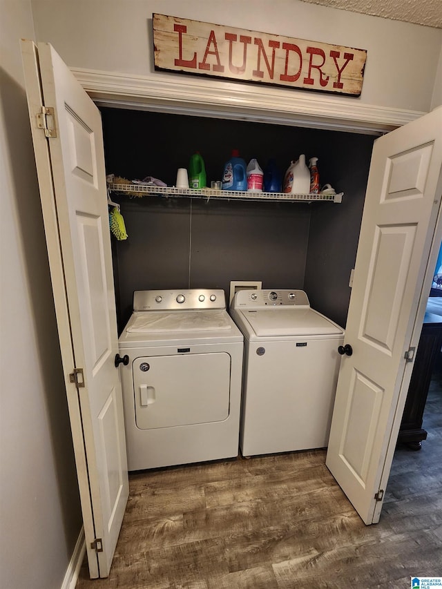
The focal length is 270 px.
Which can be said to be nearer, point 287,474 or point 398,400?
point 398,400

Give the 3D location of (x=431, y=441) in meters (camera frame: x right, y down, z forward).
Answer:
(1.66, 1.16, 2.11)

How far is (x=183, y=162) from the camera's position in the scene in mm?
2051

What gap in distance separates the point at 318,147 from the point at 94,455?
8.17 feet

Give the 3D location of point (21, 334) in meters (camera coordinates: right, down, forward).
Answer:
(-0.65, 0.13, 0.86)

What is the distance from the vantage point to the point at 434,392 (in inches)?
111

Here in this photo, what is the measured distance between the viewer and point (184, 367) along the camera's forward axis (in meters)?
1.61

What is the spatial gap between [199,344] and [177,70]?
1.30 meters

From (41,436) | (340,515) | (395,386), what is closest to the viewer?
(41,436)

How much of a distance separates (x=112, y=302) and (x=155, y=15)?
3.83 feet

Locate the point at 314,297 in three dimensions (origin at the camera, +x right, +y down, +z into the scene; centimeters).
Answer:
(79, 3, 226)

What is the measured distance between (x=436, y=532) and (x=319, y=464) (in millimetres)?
646

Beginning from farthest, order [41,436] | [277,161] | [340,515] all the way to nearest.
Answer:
1. [277,161]
2. [340,515]
3. [41,436]

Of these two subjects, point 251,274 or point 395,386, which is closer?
point 395,386

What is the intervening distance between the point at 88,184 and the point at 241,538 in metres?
1.84

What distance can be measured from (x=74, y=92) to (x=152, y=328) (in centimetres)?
119

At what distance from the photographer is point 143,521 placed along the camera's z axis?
1467 millimetres

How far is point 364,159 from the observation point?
1.65 metres

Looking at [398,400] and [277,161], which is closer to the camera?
[398,400]

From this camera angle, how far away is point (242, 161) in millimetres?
1893

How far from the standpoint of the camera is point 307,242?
236 centimetres

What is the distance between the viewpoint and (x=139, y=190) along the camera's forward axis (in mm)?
1683

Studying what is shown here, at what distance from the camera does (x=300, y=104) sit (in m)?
1.15
